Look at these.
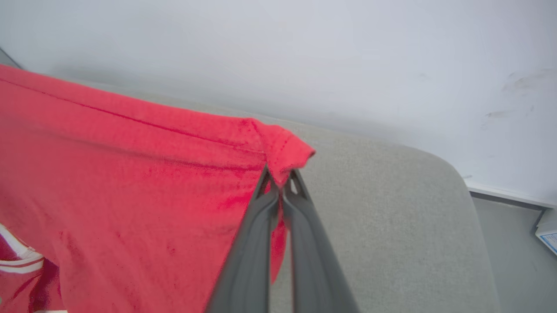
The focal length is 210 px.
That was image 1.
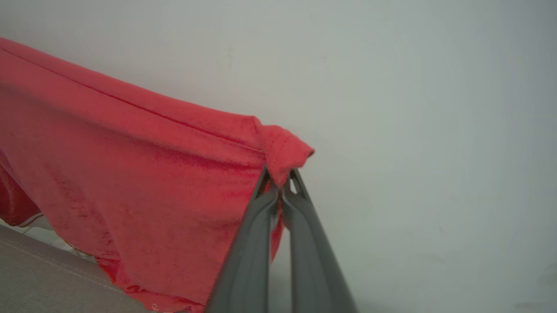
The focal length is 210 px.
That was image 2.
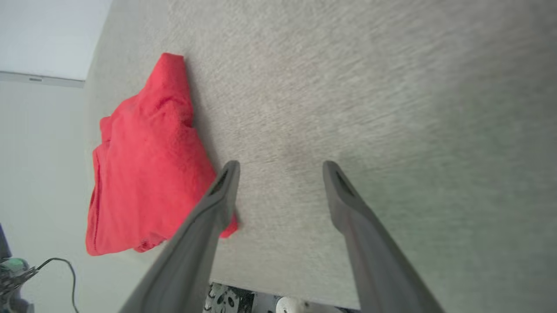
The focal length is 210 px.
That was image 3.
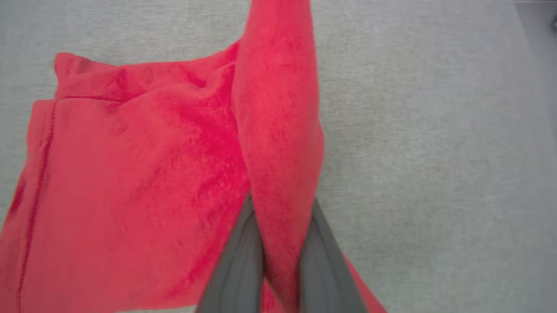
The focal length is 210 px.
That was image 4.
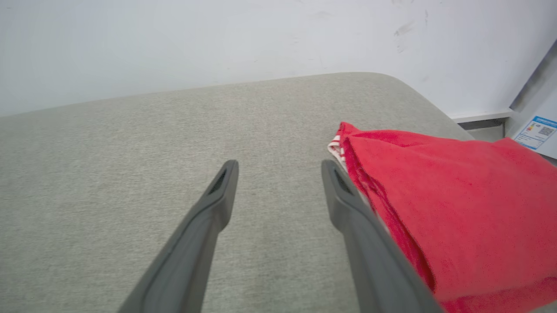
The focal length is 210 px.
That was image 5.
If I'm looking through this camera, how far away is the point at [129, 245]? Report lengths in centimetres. 16.5
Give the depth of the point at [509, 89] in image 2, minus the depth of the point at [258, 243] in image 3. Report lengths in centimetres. 2.7
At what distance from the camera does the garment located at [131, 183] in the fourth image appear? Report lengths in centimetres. 13.4
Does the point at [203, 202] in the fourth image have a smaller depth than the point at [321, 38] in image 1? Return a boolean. true
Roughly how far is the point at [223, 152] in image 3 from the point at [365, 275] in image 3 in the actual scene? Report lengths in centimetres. 13.0
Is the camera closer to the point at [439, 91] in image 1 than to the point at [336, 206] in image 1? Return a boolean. false
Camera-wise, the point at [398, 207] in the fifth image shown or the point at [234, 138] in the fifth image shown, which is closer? point at [398, 207] in the fifth image shown
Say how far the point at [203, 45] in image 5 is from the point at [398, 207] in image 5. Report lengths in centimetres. 51.6
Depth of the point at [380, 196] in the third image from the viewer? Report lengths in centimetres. 10.4
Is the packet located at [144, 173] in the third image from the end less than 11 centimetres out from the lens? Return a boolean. false
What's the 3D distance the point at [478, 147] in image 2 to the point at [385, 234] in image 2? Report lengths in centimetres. 14.9
